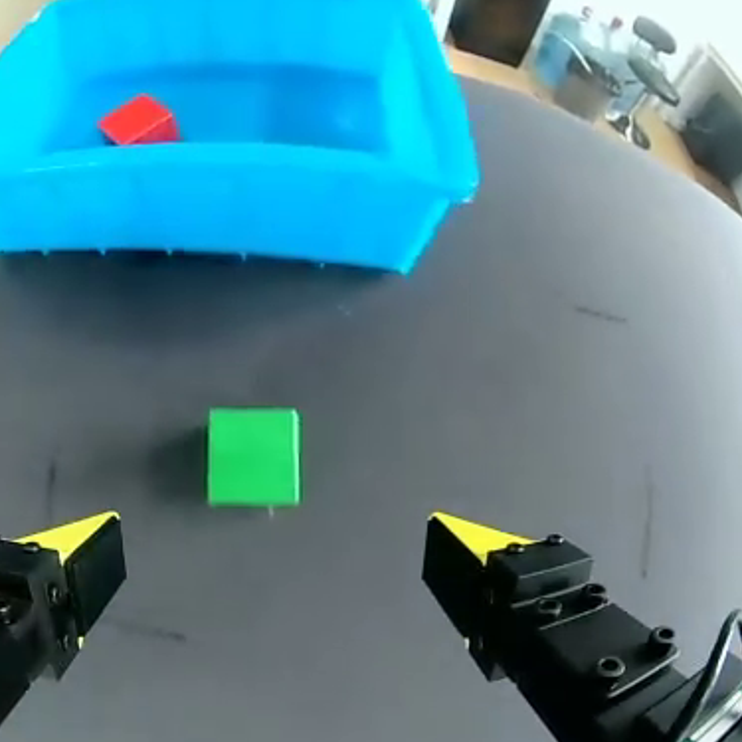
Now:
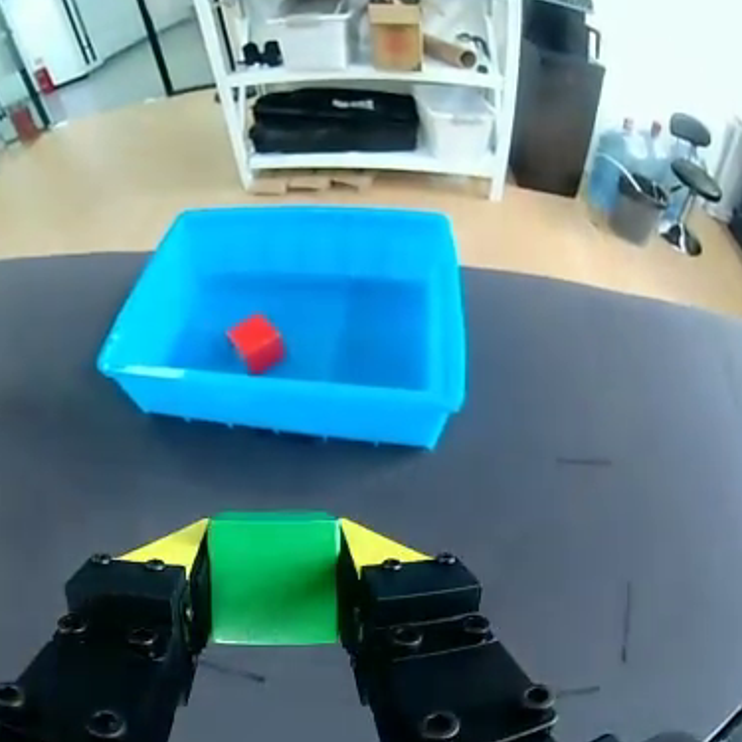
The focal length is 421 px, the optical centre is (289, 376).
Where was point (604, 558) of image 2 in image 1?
[623, 439]
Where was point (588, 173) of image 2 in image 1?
[536, 47]
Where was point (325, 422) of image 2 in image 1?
[242, 224]
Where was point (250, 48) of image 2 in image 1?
out of view
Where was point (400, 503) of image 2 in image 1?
[361, 348]
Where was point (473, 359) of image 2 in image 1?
hidden
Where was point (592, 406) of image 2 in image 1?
[595, 244]
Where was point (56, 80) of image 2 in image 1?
out of view
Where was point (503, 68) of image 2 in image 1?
out of view
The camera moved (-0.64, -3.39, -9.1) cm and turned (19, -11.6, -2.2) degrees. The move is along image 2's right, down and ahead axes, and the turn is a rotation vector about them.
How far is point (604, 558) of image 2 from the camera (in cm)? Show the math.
In image 1: (623, 439)
Lens distortion: too large to triangulate
Depth by eye ≈ 20.0 cm
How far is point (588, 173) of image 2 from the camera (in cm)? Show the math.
In image 1: (536, 47)
Lens distortion: too large to triangulate
Depth by eye ≈ 141.2 cm
